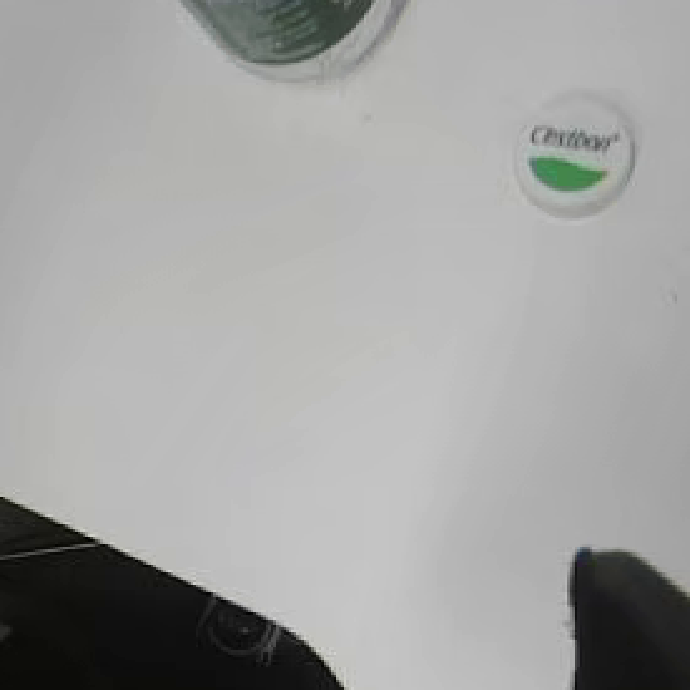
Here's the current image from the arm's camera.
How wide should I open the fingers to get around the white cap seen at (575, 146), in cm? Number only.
3.2
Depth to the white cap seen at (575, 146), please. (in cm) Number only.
34.2
